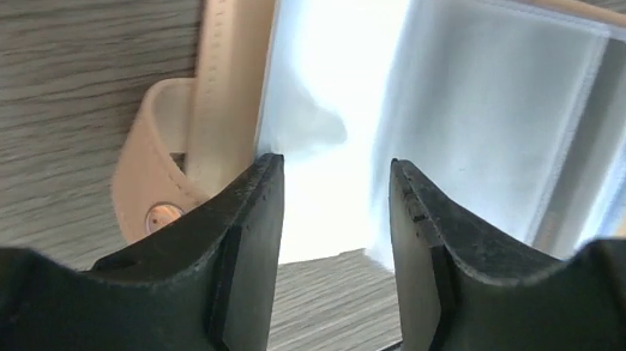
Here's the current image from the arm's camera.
What distance is the tan card holder at [196, 120] from the camera at?
Options: 29 centimeters | 14 centimeters
14 centimeters
What's the horizontal offset of the tan card holder at [196, 120] from the tool tip in this view?
Options: left 4 centimeters | right 4 centimeters
left 4 centimeters
